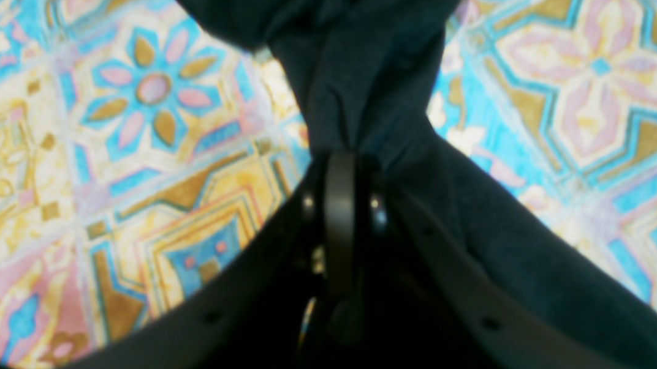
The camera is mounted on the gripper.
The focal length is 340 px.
pixel (181, 135)-the t-shirt near (361, 70) closer to camera ... The t-shirt near (361, 70)
depth reading for pixel (129, 142) ... 154 mm
the table near (601, 100) z-depth ... 131 mm
pixel (621, 141) z-depth ... 124 mm
pixel (163, 19) camera depth ... 176 mm
